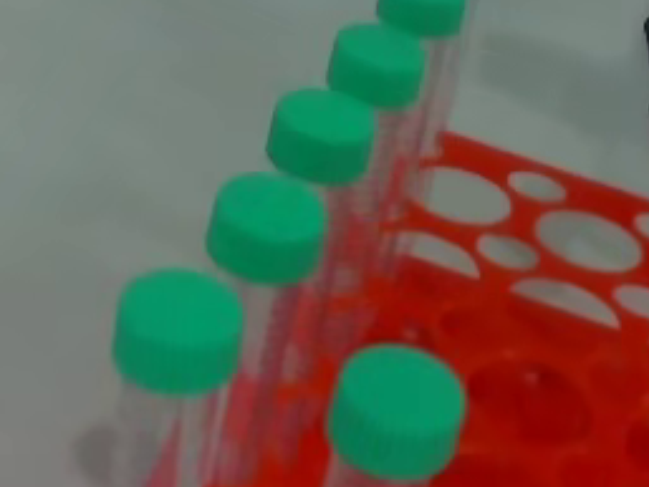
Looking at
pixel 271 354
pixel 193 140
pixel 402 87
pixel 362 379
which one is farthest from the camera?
pixel 193 140

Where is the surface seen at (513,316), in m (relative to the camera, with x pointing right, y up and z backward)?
(0.046, -0.018, -0.379)

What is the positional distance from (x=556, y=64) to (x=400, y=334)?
0.265 metres

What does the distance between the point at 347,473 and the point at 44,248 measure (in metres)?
0.224

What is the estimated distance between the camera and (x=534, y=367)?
1.180 ft

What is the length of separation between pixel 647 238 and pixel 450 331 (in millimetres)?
74

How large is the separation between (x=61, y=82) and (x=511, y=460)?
10.07 inches

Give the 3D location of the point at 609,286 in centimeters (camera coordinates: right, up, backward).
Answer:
(7.2, -1.1, -39.2)

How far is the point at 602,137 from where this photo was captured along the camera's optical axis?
0.567 metres

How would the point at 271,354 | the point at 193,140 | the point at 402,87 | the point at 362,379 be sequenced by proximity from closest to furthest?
the point at 362,379, the point at 271,354, the point at 402,87, the point at 193,140

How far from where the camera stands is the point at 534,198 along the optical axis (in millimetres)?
431

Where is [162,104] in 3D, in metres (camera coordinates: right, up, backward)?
(-0.056, 0.048, -0.528)

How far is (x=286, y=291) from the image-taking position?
281 mm

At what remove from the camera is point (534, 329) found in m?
0.375

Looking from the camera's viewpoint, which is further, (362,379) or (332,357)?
(332,357)

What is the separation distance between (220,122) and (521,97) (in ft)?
0.404

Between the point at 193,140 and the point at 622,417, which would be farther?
the point at 193,140

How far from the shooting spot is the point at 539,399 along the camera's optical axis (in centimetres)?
35.5

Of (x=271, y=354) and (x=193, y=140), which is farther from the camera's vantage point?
(x=193, y=140)

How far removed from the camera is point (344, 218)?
12.86 inches

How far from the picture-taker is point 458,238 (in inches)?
15.58

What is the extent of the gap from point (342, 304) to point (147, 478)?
4.44 inches

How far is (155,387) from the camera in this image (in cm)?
24.7
